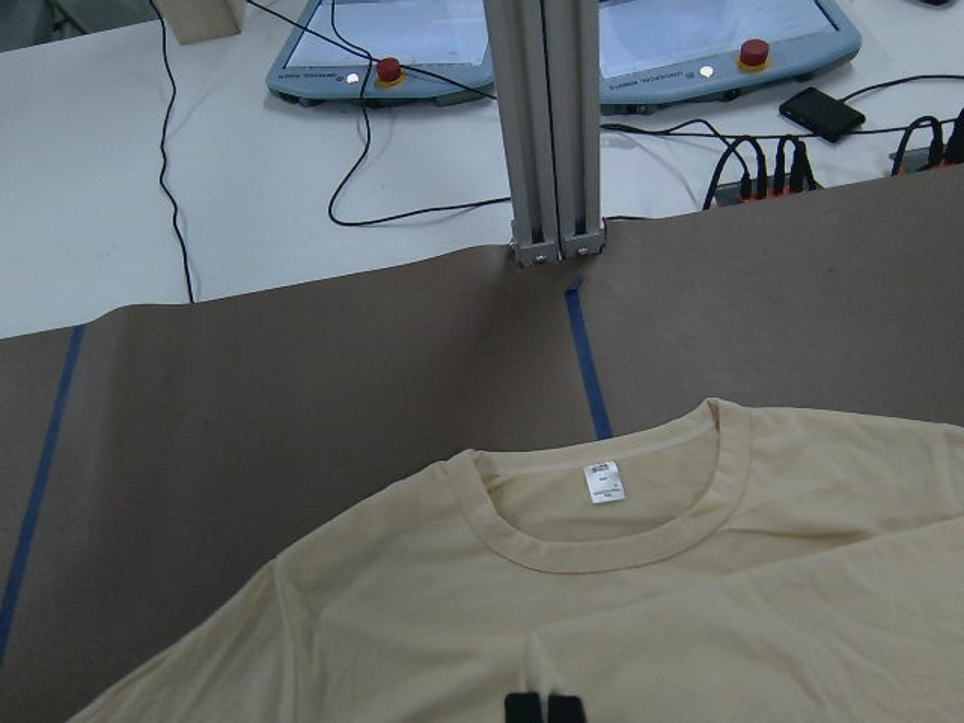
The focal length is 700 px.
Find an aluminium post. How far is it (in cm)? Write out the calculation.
Location: (541, 136)
Edge pixels: (502, 133), (600, 131)
Size in the image = √((600 - 502)² + (133 - 131)²) = 98 px
Real size ≈ 6.2 cm
Distance from the camera = focal length × real size / size in the image = 700 × 6.2 / 98 = 44.3 cm
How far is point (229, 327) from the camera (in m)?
0.550
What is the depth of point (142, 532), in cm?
46.1
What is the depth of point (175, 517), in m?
0.464
